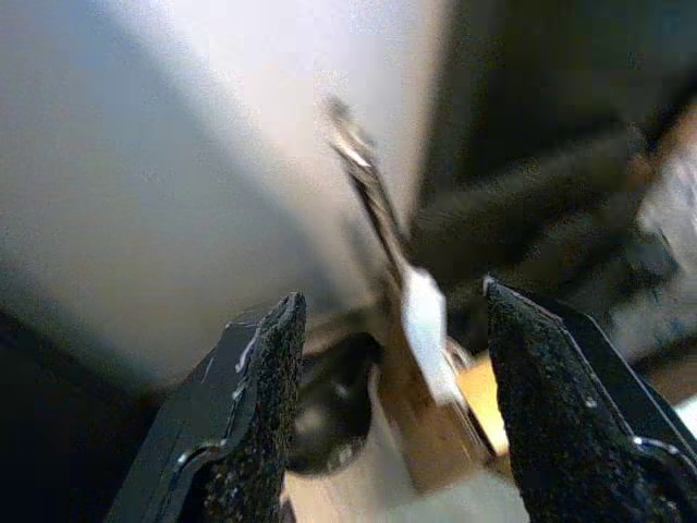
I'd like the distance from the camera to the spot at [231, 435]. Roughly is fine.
6 cm.
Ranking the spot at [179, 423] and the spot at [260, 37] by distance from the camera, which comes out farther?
The spot at [260, 37].
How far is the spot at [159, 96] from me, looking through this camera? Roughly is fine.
36 cm.
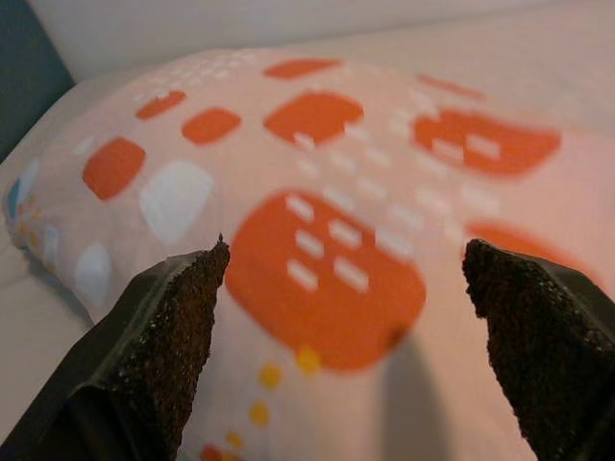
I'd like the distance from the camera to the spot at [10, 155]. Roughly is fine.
71 cm.
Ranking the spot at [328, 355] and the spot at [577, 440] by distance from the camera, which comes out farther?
The spot at [328, 355].
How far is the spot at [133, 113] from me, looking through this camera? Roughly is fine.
32 cm.
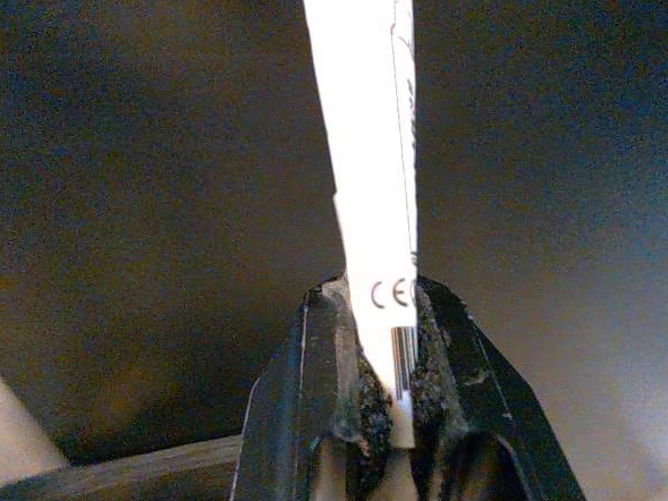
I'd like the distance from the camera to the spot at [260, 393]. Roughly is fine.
7 cm.
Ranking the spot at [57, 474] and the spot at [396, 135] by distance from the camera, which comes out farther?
The spot at [57, 474].
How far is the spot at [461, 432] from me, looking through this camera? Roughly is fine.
6 cm.
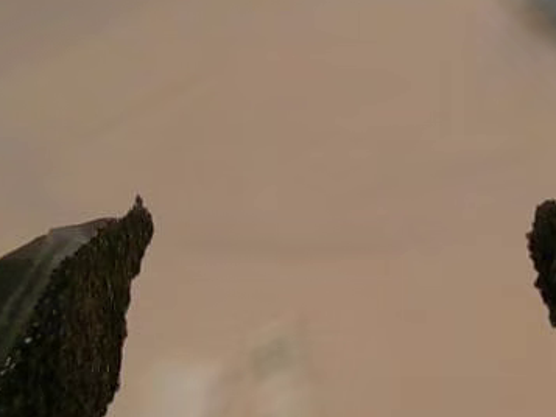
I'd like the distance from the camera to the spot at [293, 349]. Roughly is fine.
44 cm.
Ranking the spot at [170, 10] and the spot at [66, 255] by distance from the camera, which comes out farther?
The spot at [170, 10].
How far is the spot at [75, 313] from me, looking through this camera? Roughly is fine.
8 cm.
